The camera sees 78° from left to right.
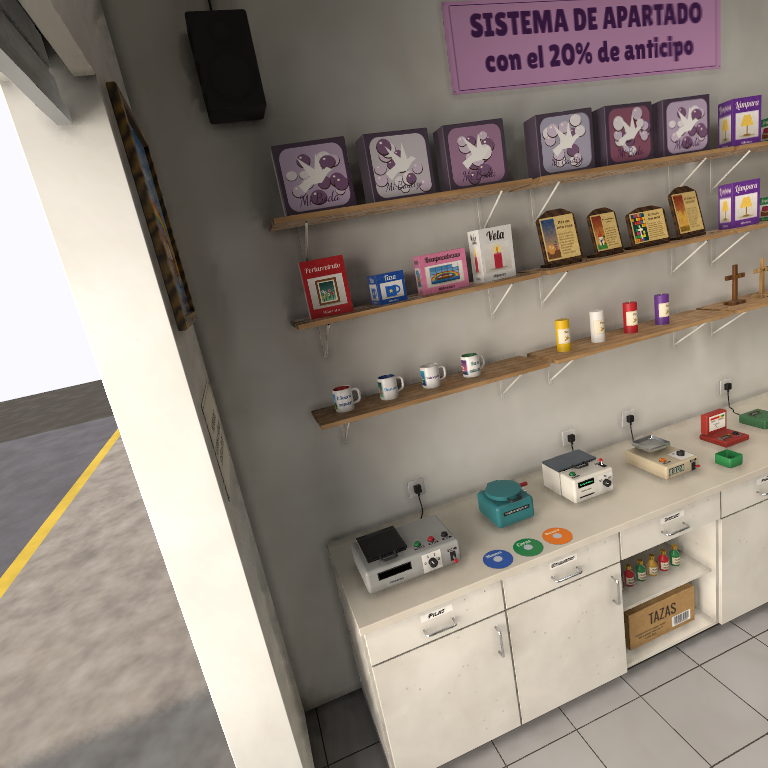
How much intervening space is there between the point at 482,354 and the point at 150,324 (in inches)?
59.44

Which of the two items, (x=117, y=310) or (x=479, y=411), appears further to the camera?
(x=479, y=411)

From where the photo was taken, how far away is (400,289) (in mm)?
1916

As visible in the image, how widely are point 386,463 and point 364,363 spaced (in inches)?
19.41

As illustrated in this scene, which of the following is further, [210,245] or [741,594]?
[741,594]

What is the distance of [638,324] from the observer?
99.04 inches

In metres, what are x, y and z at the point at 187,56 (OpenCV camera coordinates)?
(-0.701, -1.168, 1.694)

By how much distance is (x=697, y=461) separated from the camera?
223.3 centimetres

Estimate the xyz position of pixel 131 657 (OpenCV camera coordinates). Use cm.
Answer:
(-157.0, 170.1, 295.2)

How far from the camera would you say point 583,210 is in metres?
2.308

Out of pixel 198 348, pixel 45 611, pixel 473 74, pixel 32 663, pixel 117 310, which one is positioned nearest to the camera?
pixel 117 310

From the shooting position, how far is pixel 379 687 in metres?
1.751

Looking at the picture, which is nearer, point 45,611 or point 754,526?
point 754,526

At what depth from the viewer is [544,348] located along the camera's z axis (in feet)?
7.838

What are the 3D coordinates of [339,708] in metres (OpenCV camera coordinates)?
(-0.220, 1.604, 2.347)

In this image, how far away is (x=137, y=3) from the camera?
1621 millimetres

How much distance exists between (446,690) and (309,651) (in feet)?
2.499

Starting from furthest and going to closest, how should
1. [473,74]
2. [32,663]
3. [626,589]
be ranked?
[32,663] > [626,589] > [473,74]

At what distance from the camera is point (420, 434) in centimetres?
226.6

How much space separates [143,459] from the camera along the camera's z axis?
1290 millimetres

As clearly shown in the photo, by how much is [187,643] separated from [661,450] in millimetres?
2978

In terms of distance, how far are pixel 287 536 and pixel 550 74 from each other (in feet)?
7.827

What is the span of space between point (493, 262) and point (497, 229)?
137mm
